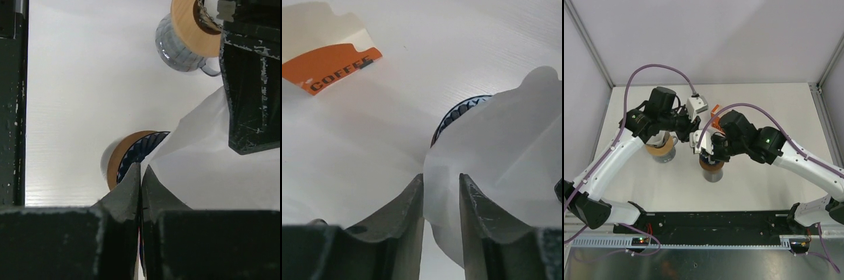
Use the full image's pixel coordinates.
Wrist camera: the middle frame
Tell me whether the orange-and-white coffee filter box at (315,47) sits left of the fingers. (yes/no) Yes
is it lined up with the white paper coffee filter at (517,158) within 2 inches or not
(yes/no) No
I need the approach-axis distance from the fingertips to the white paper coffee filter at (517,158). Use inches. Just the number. 1.4
